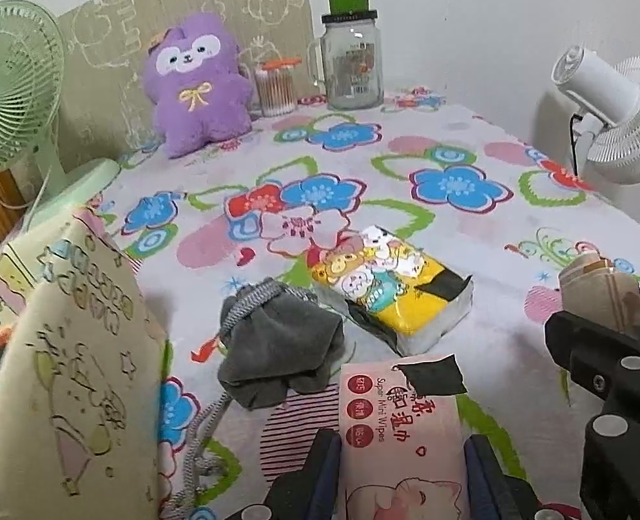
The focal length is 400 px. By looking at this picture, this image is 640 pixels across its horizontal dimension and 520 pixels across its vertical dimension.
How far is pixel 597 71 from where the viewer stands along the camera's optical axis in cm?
50.4

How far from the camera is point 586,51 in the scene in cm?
50.2

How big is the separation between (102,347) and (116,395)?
20 millimetres

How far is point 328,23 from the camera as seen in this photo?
46.6cm

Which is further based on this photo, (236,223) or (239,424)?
(236,223)

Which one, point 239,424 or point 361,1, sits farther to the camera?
point 361,1

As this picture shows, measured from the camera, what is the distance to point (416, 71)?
646mm

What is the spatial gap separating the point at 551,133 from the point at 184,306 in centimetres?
84.9

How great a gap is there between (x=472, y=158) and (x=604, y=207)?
13.3 cm

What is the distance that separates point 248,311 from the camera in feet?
0.587

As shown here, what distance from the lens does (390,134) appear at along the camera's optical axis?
427 millimetres

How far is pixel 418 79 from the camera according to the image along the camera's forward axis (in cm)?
65.6

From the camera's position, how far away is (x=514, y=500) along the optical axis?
6.7 centimetres

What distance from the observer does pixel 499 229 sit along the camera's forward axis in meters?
0.258

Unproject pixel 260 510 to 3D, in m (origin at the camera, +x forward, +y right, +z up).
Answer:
(0.073, -0.015, -0.052)

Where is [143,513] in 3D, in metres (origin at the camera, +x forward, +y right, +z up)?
(0.124, -0.077, -0.094)

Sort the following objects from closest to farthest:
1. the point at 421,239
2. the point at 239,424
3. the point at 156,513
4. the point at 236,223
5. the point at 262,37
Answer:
the point at 156,513
the point at 239,424
the point at 421,239
the point at 236,223
the point at 262,37

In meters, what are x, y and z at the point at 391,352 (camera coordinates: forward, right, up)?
(0.189, 0.035, -0.045)

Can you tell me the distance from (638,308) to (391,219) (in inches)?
7.85

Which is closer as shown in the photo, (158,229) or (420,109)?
(158,229)

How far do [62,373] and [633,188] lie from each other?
126.8 cm

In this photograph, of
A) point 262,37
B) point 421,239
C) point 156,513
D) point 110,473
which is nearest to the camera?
point 110,473

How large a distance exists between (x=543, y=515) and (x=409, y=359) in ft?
0.275
